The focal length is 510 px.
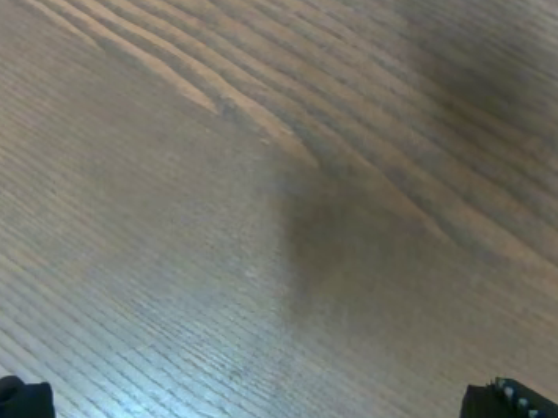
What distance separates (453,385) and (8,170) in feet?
0.826

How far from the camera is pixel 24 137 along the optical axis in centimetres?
27.0

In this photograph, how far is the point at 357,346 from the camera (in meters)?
0.248

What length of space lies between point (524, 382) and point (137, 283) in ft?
0.637

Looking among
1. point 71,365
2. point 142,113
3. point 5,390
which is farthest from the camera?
point 142,113

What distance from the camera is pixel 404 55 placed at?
27.6cm

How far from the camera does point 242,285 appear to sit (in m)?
0.254

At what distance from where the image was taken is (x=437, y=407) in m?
0.242

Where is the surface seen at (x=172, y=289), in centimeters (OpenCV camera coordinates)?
(-5.4, 4.1, 25.4)

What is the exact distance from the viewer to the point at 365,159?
0.871 ft

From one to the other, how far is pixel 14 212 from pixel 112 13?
122 millimetres

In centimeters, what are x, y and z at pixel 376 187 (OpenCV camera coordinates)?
(4.9, -1.1, 26.3)

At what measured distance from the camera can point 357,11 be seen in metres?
0.282

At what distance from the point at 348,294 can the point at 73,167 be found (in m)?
0.157

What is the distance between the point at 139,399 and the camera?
244mm

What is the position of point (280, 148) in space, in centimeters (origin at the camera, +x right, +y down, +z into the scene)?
(0.0, -3.1, 26.7)

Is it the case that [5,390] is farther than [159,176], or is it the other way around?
[159,176]

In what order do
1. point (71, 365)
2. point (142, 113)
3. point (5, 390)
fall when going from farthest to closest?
point (142, 113)
point (71, 365)
point (5, 390)

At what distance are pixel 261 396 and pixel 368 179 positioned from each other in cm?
12.0

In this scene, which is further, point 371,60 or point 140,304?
point 371,60

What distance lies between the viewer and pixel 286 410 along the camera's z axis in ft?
0.794

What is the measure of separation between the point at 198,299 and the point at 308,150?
9.5cm

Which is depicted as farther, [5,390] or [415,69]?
[415,69]
